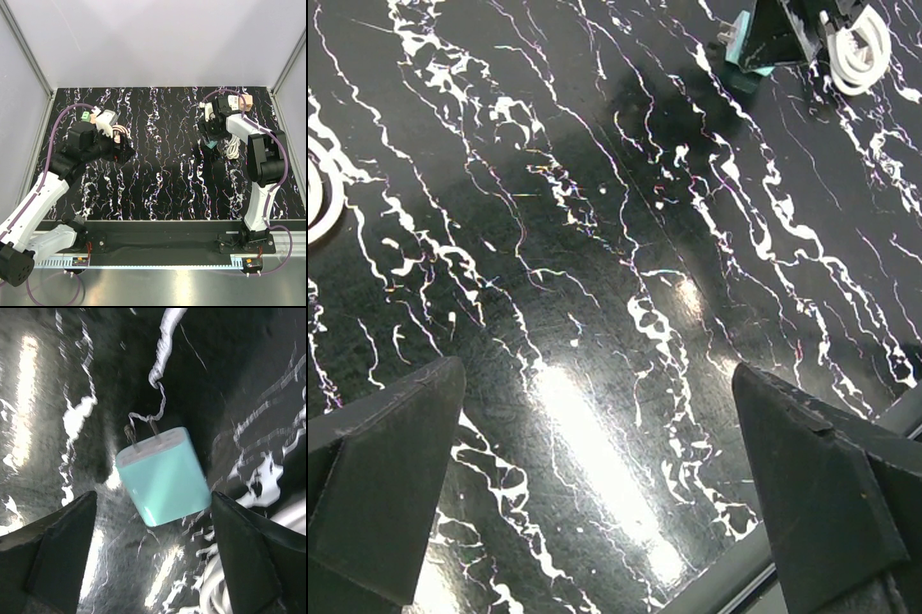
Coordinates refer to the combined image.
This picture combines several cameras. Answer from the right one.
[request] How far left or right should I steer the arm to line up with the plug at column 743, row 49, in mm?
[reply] Right: 117 mm.
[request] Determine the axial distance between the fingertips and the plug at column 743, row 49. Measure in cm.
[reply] 36.1 cm.
